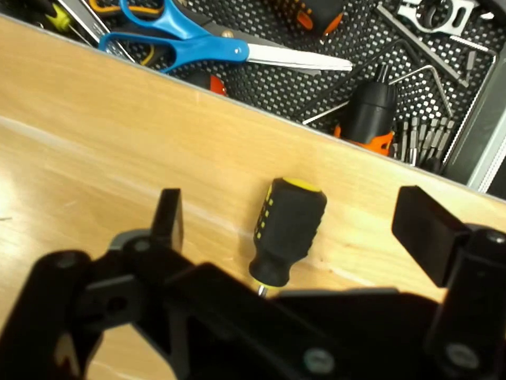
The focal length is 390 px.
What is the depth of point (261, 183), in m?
0.26
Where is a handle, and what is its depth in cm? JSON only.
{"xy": [290, 227], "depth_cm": 24.4}
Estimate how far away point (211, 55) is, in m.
0.35
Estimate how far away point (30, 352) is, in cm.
7.2
